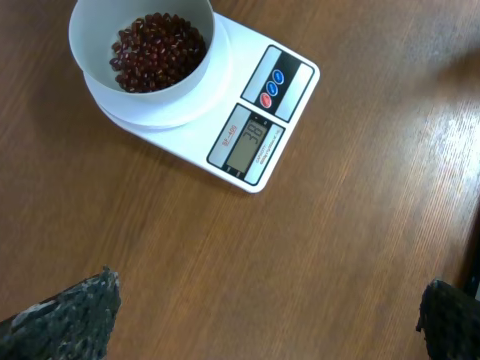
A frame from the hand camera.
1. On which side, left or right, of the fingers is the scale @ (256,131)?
Left.
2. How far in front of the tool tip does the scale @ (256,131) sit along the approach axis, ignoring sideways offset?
244 mm.
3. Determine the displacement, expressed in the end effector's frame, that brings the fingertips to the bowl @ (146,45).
Left 122 mm, then up 53 mm, then forward 259 mm.
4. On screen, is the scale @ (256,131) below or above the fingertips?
Above.
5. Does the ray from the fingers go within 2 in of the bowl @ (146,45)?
No.
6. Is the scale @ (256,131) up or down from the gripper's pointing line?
Down.
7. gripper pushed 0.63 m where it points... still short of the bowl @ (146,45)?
No.
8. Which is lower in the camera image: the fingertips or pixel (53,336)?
Pixel (53,336).
